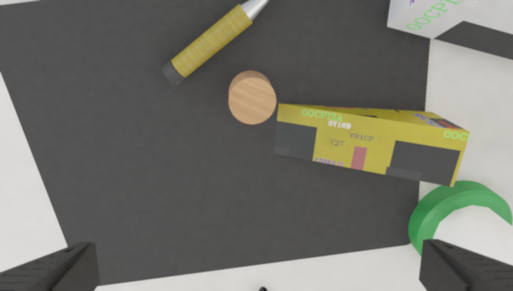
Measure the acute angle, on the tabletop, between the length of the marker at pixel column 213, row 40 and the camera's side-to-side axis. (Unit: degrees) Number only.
37
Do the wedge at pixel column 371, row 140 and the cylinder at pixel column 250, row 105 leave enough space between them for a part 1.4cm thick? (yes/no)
No.
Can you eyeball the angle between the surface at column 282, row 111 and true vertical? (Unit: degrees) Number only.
69
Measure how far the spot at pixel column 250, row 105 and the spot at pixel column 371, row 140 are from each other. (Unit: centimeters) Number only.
9.9
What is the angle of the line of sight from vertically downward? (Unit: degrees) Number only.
22
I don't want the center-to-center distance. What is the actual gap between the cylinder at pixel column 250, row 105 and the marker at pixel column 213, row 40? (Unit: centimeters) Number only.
2.4
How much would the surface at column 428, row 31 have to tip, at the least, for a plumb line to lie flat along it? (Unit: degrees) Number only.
28
